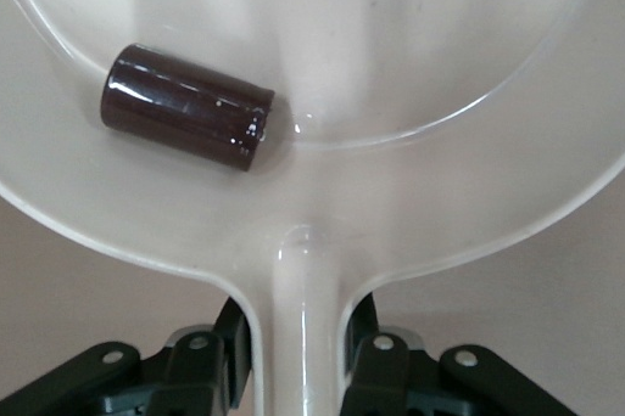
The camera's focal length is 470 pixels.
Input: The dark maroon capacitor less wide than 10 millimetres? Answer yes or no.
Output: No
Input: What would a ruler say the dark maroon capacitor is, lengthwise? [mm] A rough figure will do.
Output: 53
